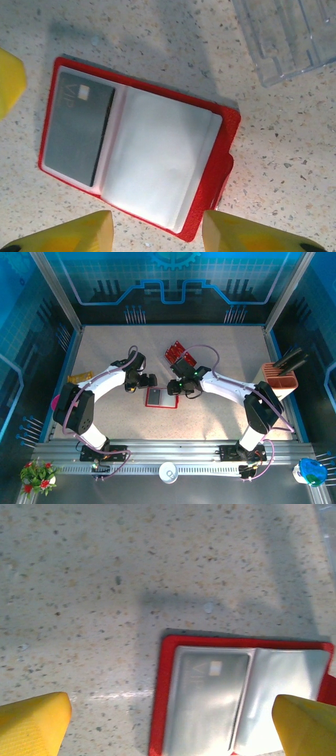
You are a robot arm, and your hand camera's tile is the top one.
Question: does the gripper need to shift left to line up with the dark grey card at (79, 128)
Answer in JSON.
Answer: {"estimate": true}

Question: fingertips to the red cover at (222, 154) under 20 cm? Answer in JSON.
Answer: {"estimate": true}

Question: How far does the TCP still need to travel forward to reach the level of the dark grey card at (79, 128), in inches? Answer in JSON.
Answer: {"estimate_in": 4.0}

